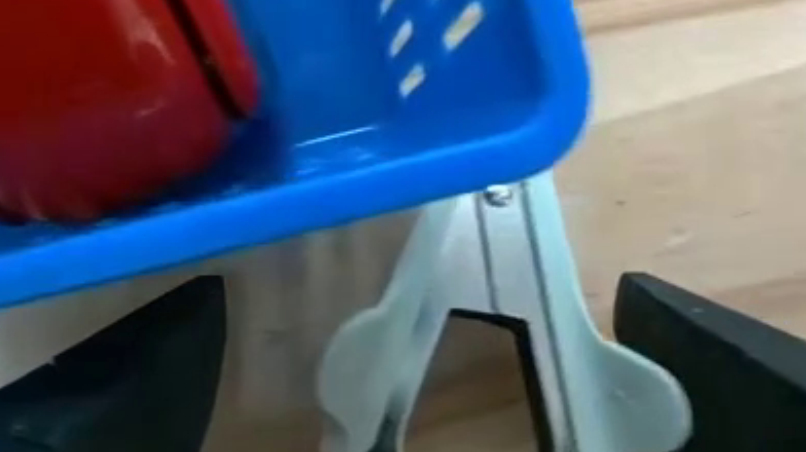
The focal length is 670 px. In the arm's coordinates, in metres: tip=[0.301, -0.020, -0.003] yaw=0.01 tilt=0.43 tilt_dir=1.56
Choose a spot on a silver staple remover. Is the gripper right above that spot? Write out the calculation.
Silver staple remover: at (576, 366)
Spot straight below the gripper: (435, 296)
Gap right in the picture ≈ 0.021 m
Gap up in the picture ≈ -0.010 m
Picture right, in the arm's axes = (cos(yaw), sin(yaw)) = (cos(0.01), sin(0.01)) = (1.000, 0.010)
Picture up, in the arm's axes = (-sin(yaw), cos(yaw)) = (-0.010, 1.000)
Move = gap right × picture right + gap up × picture up = 0.021 × (1.000, 0.010) + (-0.010) × (-0.010, 1.000) = (0.021, -0.010) m
New position = tip + move = (0.301, -0.020) + (0.021, -0.010) = (0.322, -0.030) m
Distance to move = √(0.021² + (-0.010)²) = 0.023 m
Lined up (within 0.02 m)? 0.023 ≥ 0.02, so no
